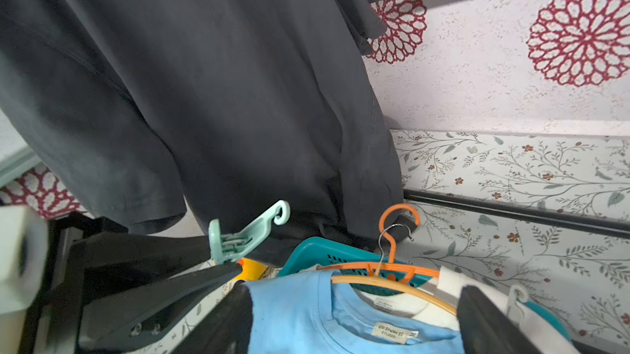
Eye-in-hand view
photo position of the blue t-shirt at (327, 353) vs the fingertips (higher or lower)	lower
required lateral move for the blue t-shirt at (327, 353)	left
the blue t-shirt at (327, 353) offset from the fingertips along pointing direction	105 mm
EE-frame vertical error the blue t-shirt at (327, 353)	down 223 mm
